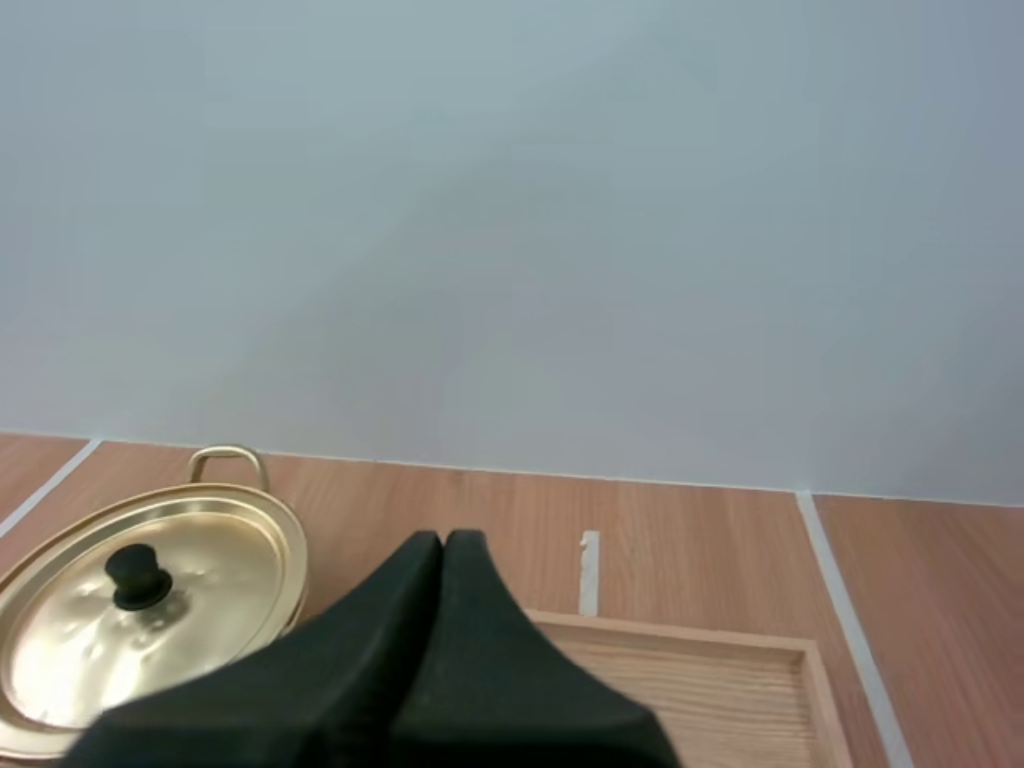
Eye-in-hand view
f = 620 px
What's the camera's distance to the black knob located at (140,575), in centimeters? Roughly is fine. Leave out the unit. 31
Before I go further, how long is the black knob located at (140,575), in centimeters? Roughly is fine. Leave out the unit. 3
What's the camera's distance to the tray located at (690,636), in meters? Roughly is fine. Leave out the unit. 0.36
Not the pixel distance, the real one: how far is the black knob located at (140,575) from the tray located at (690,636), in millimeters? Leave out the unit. 297
